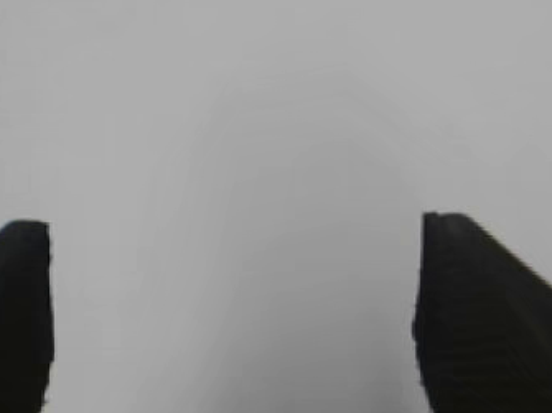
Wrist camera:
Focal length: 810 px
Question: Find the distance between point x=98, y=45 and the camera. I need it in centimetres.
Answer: 42.3 centimetres

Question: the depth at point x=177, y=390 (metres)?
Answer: 0.338 metres

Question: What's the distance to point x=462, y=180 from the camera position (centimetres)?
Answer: 38.5 centimetres

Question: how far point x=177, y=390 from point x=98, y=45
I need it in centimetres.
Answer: 18.9 centimetres

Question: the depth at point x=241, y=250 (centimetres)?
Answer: 36.7 centimetres

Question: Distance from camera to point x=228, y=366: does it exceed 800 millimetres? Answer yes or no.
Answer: no

